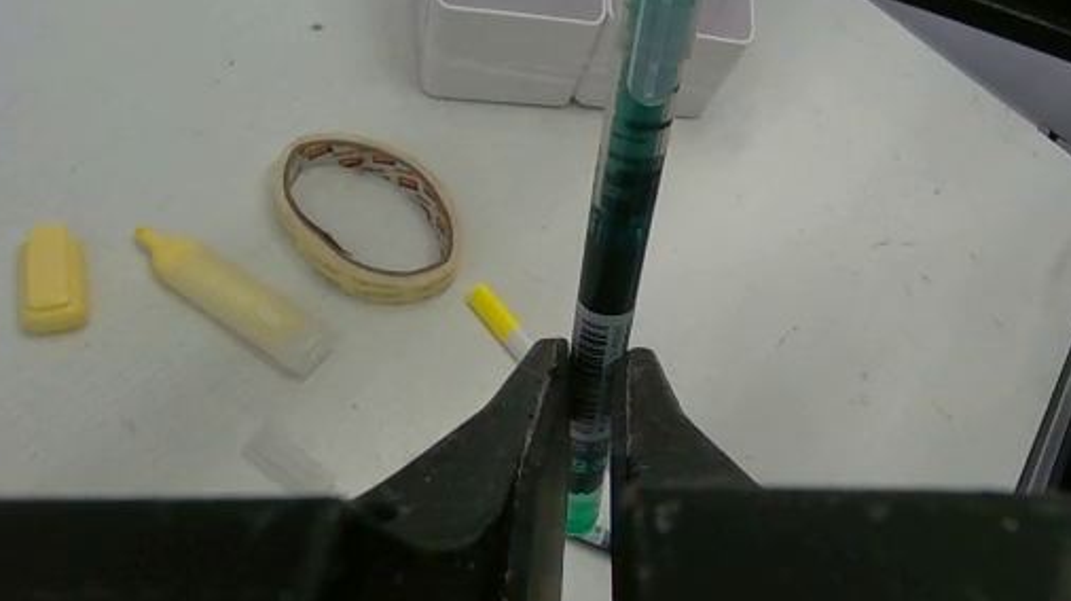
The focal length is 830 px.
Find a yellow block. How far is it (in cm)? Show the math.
Pixel: (51, 278)
Endpoints: (50, 224), (55, 332)
Size in pixels = sqrt((55 - 50)^2 + (332 - 224)^2) = 108 px
Physical size: about 4.7 cm
Distance = focal length * physical size / size in pixels = 830 * 4.7 / 108 = 36.1 cm
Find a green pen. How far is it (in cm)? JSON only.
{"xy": [619, 189], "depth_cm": 12.2}
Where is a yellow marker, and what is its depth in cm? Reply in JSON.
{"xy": [231, 301], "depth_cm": 36.9}
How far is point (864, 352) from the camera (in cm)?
48.9
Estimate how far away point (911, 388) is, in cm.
48.6
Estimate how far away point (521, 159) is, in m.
0.48
